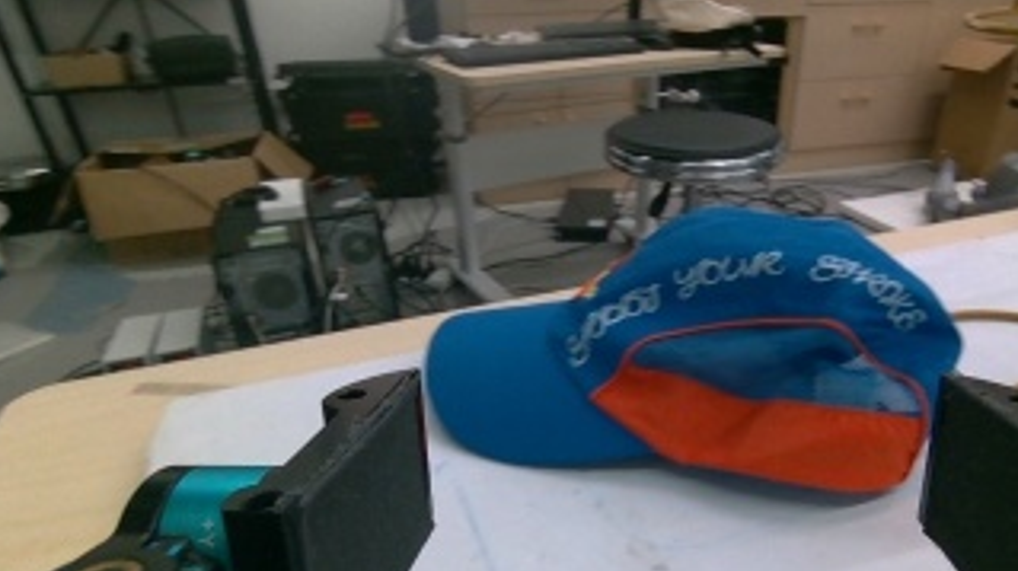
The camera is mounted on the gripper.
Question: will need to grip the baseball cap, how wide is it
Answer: approximately 12.0 cm

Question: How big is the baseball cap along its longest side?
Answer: approximately 25.8 cm

